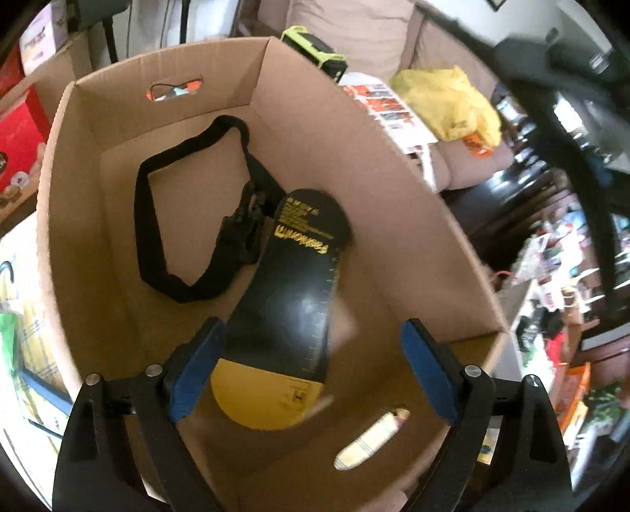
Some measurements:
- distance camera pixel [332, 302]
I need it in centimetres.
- 22 cm
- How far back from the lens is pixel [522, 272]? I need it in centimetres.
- 71 cm
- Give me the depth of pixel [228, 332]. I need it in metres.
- 0.17 m
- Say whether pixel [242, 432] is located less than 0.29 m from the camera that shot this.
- yes
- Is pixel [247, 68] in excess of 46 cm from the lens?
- no
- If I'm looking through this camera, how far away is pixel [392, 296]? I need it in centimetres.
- 23 cm
